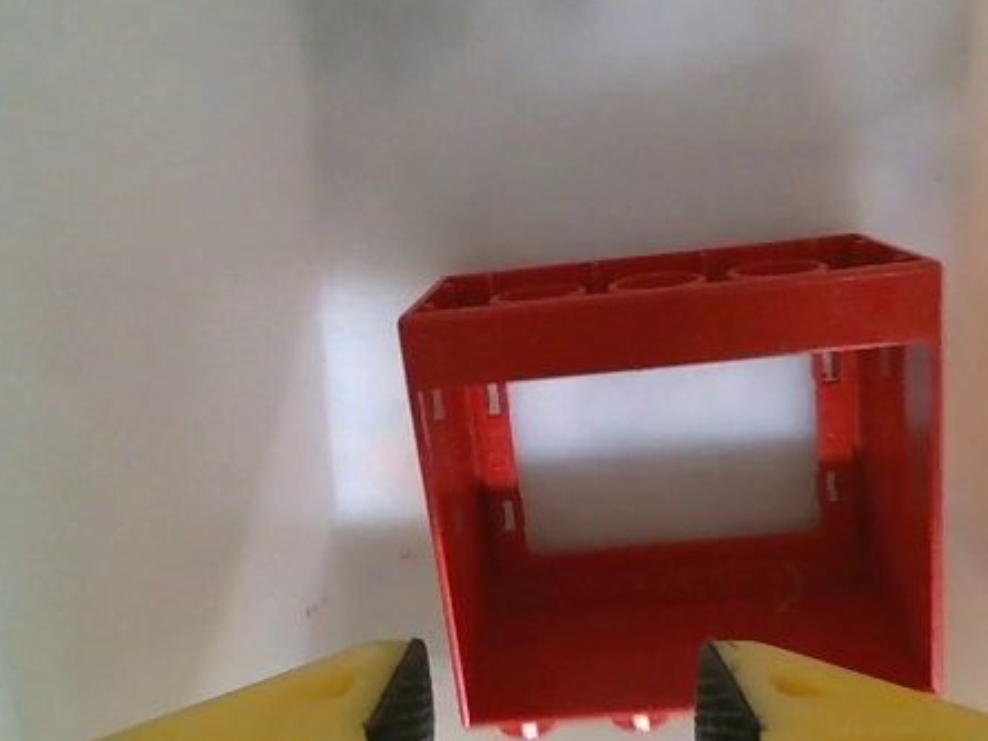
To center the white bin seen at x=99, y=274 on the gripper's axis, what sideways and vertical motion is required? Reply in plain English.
74 mm to the left and 24 mm up to line up with the white bin seen at x=99, y=274.
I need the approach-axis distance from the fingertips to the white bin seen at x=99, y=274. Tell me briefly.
Still 61 mm.
